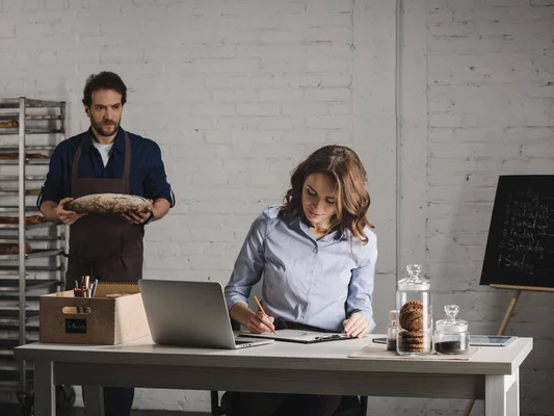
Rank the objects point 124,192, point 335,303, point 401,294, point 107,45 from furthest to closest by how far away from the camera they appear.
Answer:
point 107,45 → point 124,192 → point 335,303 → point 401,294

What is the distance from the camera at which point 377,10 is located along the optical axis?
203 inches

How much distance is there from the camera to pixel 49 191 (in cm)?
464

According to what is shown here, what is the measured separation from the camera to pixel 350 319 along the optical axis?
3.11 metres

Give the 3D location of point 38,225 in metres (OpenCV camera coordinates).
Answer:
(-1.44, 0.10, 5.51)

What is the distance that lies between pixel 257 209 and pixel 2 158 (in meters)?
1.52

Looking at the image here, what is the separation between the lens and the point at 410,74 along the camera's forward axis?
512cm

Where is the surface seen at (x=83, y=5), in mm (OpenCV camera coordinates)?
(-1160, -1213, 5485)

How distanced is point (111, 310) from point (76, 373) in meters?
0.21

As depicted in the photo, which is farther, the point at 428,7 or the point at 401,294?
the point at 428,7

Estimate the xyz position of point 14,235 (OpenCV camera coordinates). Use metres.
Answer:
(-1.62, 0.17, 5.64)

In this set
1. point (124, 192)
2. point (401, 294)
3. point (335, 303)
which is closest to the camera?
point (401, 294)

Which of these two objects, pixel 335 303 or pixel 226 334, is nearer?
pixel 226 334

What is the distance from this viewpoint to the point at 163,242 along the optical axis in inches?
214

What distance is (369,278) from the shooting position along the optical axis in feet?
11.2

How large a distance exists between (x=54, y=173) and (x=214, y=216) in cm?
108

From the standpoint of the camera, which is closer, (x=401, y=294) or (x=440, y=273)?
(x=401, y=294)

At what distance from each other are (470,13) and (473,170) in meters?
0.87

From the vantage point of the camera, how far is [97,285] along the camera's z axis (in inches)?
124

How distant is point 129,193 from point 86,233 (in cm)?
29

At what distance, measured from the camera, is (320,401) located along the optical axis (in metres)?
3.05

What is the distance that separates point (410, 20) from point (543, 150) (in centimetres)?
103

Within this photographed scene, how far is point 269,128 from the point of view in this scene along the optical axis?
5.28m
